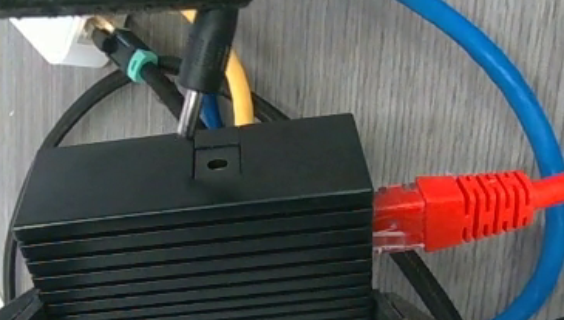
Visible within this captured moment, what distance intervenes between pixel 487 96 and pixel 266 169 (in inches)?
3.48

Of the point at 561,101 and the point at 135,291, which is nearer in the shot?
the point at 135,291

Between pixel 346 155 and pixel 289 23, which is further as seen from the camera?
pixel 289 23

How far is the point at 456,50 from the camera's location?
0.192m

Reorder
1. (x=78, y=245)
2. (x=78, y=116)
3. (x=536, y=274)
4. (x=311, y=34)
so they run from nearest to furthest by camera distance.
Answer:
(x=78, y=245) < (x=536, y=274) < (x=311, y=34) < (x=78, y=116)

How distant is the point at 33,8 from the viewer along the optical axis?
3.91 inches

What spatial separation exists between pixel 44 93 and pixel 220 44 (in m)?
0.221

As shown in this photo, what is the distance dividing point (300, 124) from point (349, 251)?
0.028 meters

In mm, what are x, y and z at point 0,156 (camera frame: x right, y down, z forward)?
(-148, -2, 341)

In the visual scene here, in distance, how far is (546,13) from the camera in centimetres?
17.8

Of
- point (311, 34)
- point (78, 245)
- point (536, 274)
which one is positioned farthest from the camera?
point (311, 34)

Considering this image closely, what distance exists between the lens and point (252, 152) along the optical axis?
0.128 m

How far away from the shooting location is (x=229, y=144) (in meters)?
0.131

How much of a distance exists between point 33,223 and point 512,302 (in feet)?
0.428

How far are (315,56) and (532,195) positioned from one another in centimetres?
10.3

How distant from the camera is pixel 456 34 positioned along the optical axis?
0.560 ft

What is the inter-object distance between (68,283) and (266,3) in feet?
0.449

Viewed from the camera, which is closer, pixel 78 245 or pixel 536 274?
pixel 78 245

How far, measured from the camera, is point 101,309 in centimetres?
12.6

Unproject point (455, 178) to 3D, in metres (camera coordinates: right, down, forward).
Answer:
(0.034, 0.004, 0.135)

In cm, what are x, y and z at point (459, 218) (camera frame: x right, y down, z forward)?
(3.4, 1.1, 13.0)

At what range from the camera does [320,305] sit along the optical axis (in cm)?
12.8

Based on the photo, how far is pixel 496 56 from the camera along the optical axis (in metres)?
0.167
